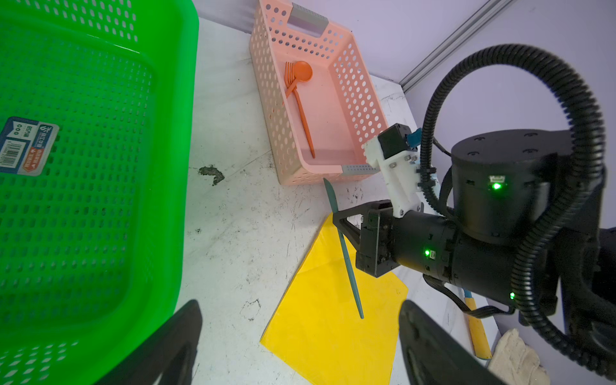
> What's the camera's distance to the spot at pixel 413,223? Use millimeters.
approximately 219 millimeters
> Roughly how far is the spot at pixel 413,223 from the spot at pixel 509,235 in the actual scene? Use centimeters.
approximately 7.8 centimeters
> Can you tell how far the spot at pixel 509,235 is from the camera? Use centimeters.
approximately 14.7 centimeters
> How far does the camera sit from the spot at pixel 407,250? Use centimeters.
approximately 21.8 centimeters
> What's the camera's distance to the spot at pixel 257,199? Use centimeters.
approximately 30.9 centimeters
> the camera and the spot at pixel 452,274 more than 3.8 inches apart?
yes
